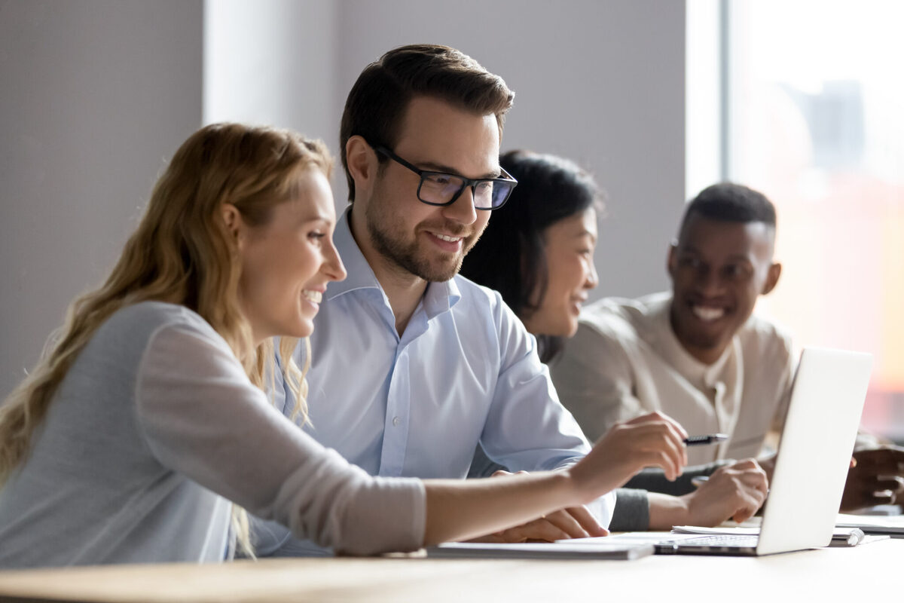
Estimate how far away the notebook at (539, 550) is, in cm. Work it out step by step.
Opposite edges: (426, 550), (653, 550)
Real size ~ 23.1 cm
Size in pixels = 653 - 426 = 227 px
Focal length ~ 2420 px
Depth = focal length * real size / size in pixels = 2420 * 23.1 / 227 = 246.3 cm
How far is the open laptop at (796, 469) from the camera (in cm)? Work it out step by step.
Opposite edges: (869, 354), (715, 555)
Real size ~ 26.8 cm
Size in pixels = sqrt((869 - 715)**2 + (555 - 354)**2) = 253 px
Depth = focal length * real size / size in pixels = 2420 * 26.8 / 253 = 256.3 cm
